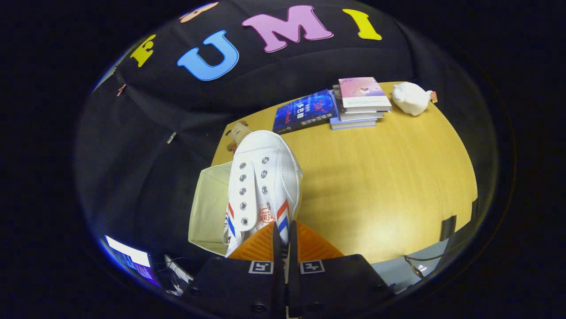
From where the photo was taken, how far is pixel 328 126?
0.506m

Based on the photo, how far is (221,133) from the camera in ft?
3.302

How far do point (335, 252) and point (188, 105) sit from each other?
109.4 cm

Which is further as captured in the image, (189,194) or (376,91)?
(189,194)

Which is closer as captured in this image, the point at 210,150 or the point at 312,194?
the point at 312,194

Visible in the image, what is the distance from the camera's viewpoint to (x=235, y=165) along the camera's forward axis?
0.168 metres

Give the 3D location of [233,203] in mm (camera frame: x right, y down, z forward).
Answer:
(-59, 47, 146)

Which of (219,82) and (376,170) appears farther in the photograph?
(219,82)

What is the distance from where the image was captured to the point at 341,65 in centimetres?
52.0

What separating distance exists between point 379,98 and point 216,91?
822 mm

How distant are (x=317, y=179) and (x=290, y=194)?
288 millimetres

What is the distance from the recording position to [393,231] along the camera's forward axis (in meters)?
0.244

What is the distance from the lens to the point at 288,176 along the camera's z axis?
0.487 feet

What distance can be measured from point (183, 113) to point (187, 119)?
0.072 meters

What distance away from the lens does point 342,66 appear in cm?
52.6

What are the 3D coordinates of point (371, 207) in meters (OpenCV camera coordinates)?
(0.212, 0.120, 0.307)

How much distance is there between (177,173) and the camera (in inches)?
32.75
